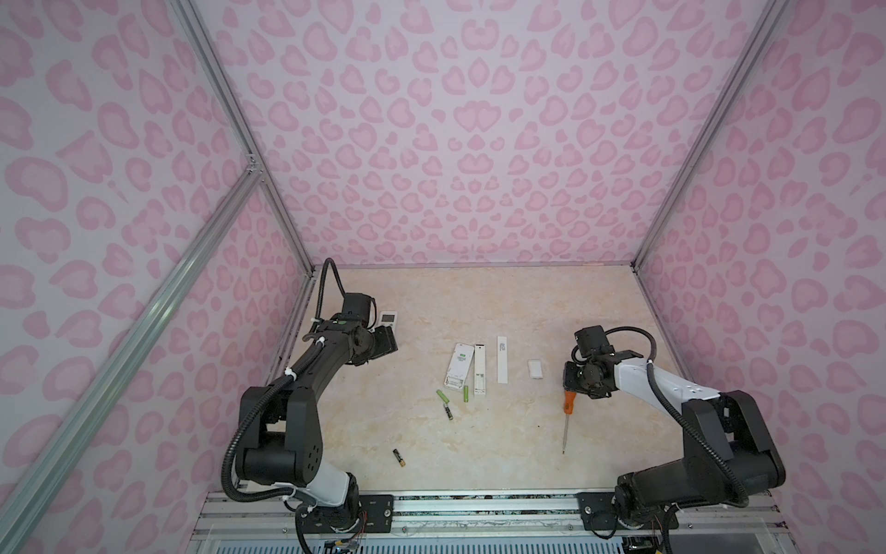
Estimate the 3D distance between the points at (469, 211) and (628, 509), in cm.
85.6
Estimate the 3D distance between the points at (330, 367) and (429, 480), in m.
0.410
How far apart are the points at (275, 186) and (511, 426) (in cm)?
93.5
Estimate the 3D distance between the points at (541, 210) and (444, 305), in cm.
43.4
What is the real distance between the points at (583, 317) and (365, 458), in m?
0.746
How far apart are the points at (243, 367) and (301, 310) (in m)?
0.271
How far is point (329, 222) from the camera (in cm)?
111.9
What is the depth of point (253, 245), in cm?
95.3
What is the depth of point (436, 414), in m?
0.892
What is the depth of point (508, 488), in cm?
78.1
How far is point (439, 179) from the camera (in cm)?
101.6
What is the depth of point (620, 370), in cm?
63.9
